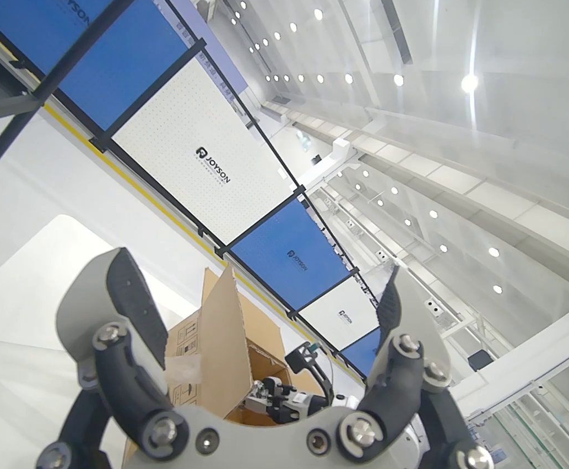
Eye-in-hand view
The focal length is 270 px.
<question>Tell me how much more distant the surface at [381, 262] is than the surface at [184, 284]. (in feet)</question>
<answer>18 ft</answer>
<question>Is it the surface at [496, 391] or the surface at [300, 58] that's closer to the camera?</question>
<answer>the surface at [496, 391]</answer>
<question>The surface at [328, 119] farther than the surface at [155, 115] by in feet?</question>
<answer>22 ft</answer>
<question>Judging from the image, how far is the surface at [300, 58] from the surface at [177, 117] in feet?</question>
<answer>26 ft</answer>
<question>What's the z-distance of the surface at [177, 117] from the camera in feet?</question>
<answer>7 ft</answer>
